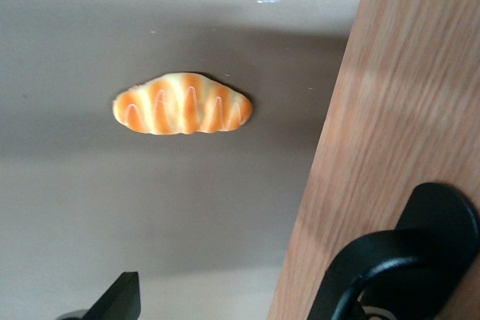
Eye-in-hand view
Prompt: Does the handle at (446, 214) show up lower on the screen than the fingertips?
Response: No.

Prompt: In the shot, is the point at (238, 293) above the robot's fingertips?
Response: No.

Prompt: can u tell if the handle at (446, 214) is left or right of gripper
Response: For the handle at (446, 214), it's right.

